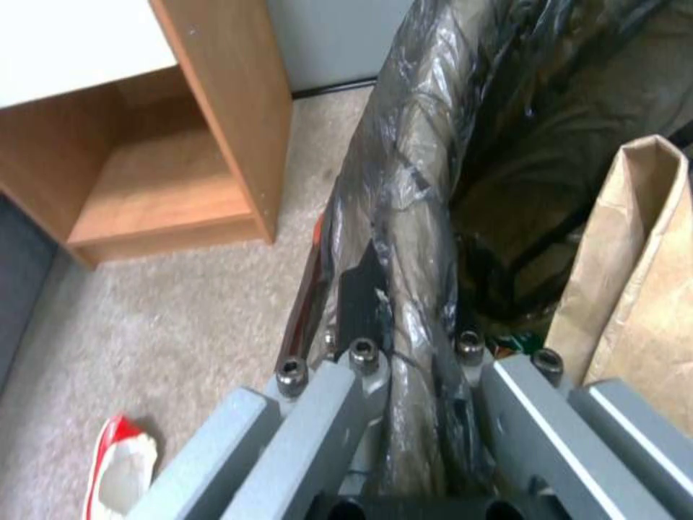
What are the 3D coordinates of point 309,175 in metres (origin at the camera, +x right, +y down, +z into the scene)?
(-0.072, -0.135, 0.709)

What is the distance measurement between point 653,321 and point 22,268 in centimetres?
92.3

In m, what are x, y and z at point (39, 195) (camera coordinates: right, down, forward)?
(-0.534, -0.095, 0.617)

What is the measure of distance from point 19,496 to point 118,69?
0.495m

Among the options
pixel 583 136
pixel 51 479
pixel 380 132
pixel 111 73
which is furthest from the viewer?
pixel 51 479

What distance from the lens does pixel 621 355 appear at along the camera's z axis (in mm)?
202

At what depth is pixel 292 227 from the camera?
657 millimetres

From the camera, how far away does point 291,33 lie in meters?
0.730

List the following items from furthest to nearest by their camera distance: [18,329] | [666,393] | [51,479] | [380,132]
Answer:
[18,329], [51,479], [666,393], [380,132]

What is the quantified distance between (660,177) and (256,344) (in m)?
0.502

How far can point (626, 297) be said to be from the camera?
0.659 ft

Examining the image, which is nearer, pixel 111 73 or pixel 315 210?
pixel 111 73

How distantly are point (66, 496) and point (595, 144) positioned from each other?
708 mm

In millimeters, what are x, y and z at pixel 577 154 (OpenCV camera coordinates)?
(144, -53, 222)

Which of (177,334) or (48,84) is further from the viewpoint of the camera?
(177,334)

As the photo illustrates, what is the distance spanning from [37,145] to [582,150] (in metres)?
0.801

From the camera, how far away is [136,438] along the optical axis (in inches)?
19.49

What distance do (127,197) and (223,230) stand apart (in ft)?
0.668

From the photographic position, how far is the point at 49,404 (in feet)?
1.949

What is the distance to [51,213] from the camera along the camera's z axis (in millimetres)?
636

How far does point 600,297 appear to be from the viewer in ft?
0.741

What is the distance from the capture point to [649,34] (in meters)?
0.185
